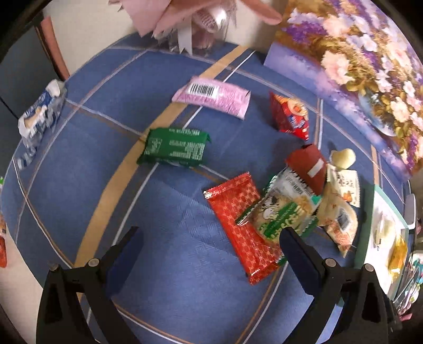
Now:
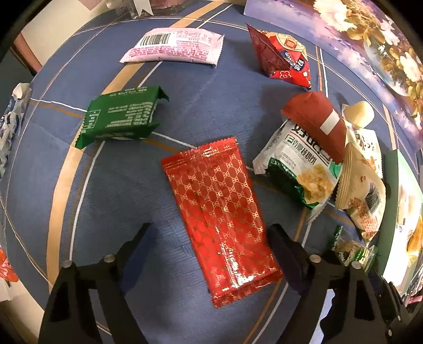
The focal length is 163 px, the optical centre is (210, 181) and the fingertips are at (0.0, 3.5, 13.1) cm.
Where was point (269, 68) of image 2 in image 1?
[279, 126]
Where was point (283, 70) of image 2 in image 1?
[288, 129]
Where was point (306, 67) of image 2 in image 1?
[305, 125]
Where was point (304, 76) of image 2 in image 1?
[303, 132]
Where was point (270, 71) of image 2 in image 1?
[279, 128]
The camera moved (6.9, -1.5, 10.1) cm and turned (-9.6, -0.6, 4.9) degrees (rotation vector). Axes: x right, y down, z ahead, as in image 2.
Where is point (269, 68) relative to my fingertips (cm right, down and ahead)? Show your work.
Same point in image 1: (279, 126)
Lens distortion: too large to triangulate
Depth by eye ≈ 13.0 cm
Right of the camera ≈ 6.0 cm
Down from the camera ≈ -11.7 cm
Offset = (right, down, depth) - fingertips = (6.0, -11.7, 13.0) - (0.0, 3.5, 13.1) = (6.0, -15.2, -0.1) cm
Between the fingers? no
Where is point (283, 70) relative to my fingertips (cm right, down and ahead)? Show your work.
Same point in image 1: (288, 129)
Lens distortion: too large to triangulate
Depth by eye ≈ 12.6 cm
Right of the camera ≈ 7.4 cm
Down from the camera ≈ -11.4 cm
Offset = (right, down, depth) - fingertips = (7.4, -11.4, 12.6) - (0.0, 3.5, 13.1) = (7.4, -14.9, -0.5) cm
Between the fingers? no
